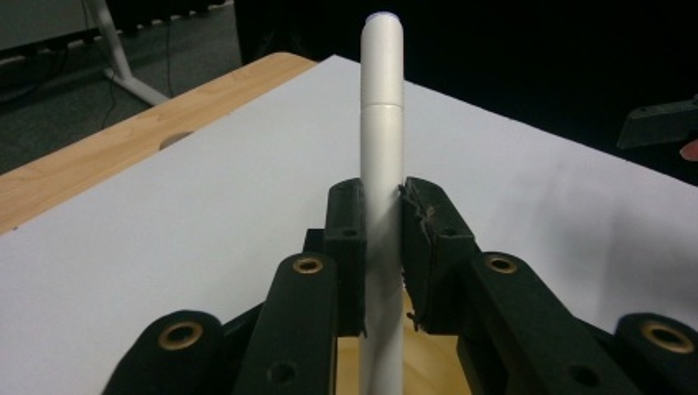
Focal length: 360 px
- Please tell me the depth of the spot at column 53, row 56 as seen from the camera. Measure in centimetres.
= 165.9
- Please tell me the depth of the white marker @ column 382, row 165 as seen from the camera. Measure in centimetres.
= 9.0
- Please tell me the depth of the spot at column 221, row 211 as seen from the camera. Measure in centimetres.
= 28.1
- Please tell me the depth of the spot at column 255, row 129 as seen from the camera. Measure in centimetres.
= 36.3
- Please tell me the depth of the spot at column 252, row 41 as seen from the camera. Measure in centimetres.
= 136.4
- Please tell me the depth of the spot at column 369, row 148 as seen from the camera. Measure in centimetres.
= 9.1
